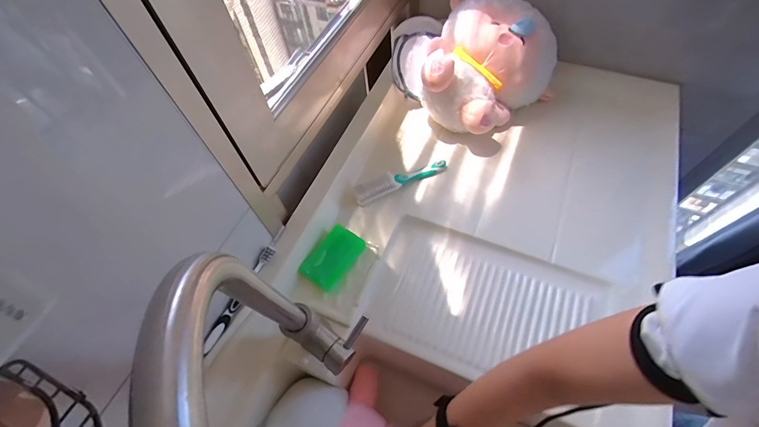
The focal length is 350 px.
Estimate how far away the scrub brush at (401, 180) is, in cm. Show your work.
Edges: (355, 198), (444, 160)
Physical size parallel to the image plane ≈ 18.6 cm
Apparent size = √((444 - 355)² + (198 - 160)²) = 97 px
Distance = focal length · physical size / apparent size = 350 · 18.6 / 97 = 67.1 cm
